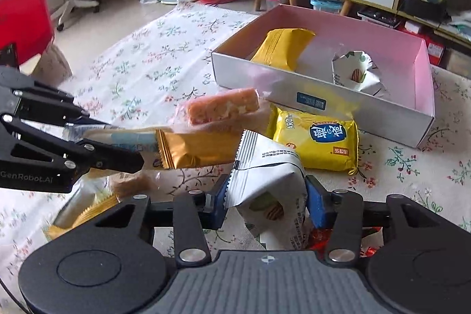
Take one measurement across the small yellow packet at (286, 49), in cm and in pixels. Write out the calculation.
True span: about 4.7 cm
Edge pixels: (266, 37), (299, 56)
Apparent span = sqrt((299 - 266)^2 + (56 - 37)^2) = 38 px
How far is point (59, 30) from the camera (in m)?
1.30
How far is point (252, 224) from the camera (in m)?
0.12
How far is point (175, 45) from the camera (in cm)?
39.1
